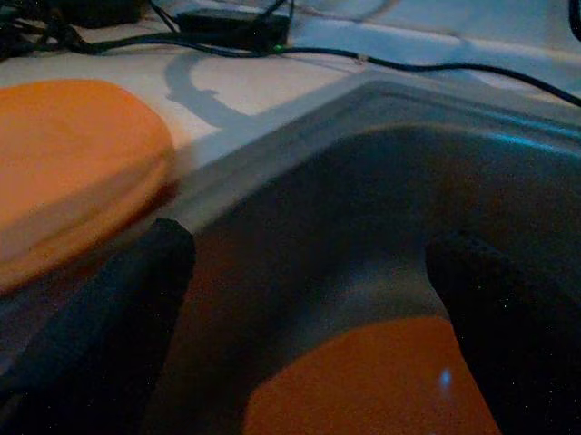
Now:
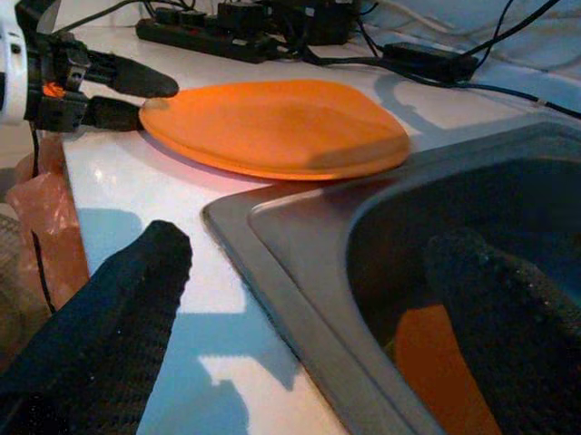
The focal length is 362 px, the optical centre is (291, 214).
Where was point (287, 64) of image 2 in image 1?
[41, 60]
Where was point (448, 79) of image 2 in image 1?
[260, 46]
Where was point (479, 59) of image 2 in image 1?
[285, 17]
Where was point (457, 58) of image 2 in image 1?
[259, 19]
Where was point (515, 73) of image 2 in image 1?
[329, 29]
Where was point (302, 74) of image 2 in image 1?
[62, 71]
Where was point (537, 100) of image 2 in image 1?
[358, 56]
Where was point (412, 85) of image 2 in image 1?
[217, 61]
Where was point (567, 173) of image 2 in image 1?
[403, 142]
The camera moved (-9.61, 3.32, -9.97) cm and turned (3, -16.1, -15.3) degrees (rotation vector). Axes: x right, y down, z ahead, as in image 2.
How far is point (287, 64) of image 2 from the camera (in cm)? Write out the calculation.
Match in image 1: (41, 60)
Lens distortion: small
Corrected for the turn = (41, 60) rotated by (-3, 16.1, 15.3) degrees = (210, 59)
Parallax in x = 210 - 287 = -77 px
Pixels from centre = 210 - 291 = -81 px
Depth = (focal length * move right - pixels from centre * move ahead) / parallax = (362 * (-9.61) - (-81) * (-9.97)) / (-77) = (-3478.82 - 807.57) / (-77) = -4286.39 / (-77) = 55.7 cm
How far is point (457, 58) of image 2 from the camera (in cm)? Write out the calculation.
Match in image 1: (259, 19)
Lens distortion: small
Corrected for the turn = (259, 19) rotated by (-3, 16.1, 15.3) degrees = (411, 49)
Parallax in x = 411 - 457 = -46 px
Pixels from centre = 411 - 291 = 120 px
Depth = (focal length * move right - pixels from centre * move ahead) / parallax = (362 * (-9.61) - 120 * (-9.97)) / (-46) = (-3478.82 - (-1196.4)) / (-46) = -2282.42 / (-46) = 49.6 cm
